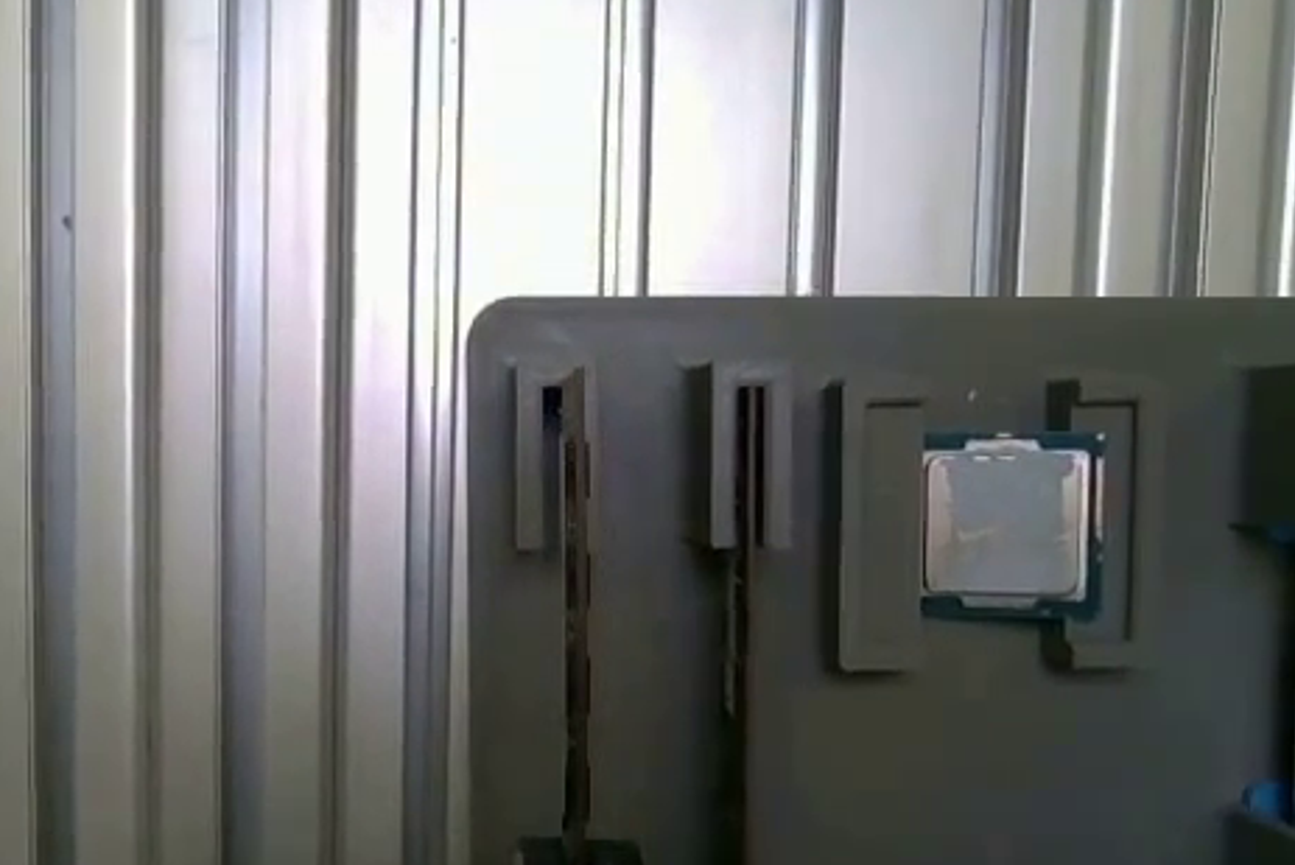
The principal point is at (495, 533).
[request] How many millimetres is the small square chip from the camera along each axis? The axes are x forward, y left, z up; give signed x, y, z.
[reply] (219, -103, -4)
